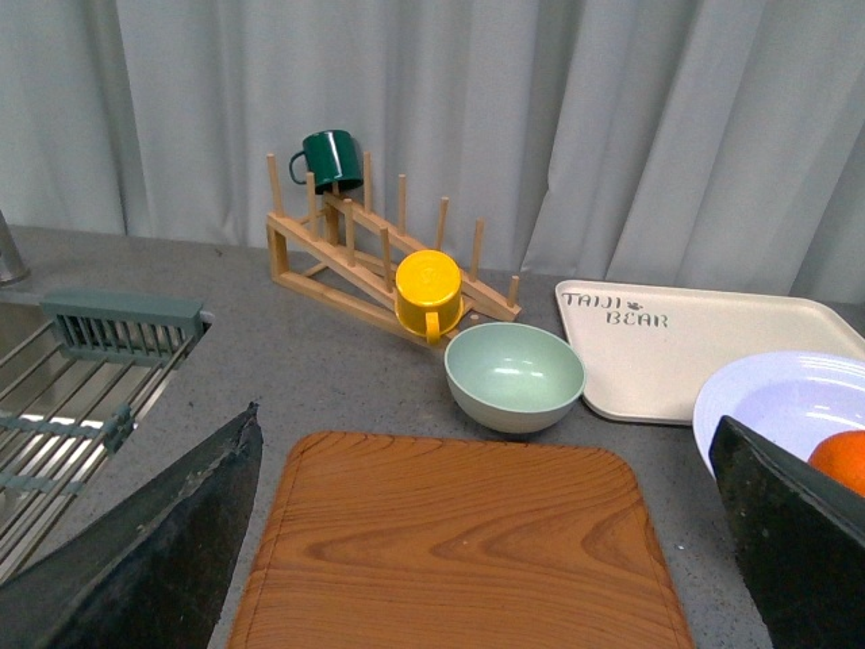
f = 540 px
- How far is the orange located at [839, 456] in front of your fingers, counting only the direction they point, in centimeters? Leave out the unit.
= 20.0
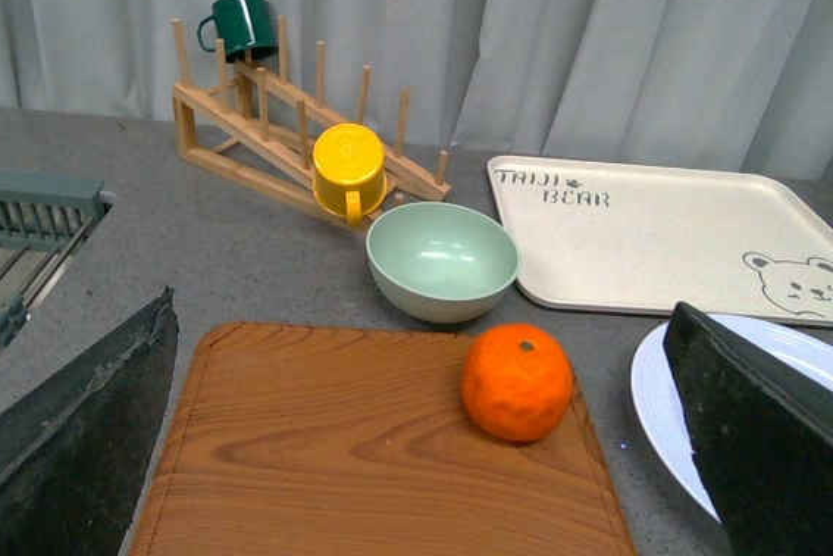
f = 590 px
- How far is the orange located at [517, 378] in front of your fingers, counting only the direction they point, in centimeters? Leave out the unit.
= 19.3
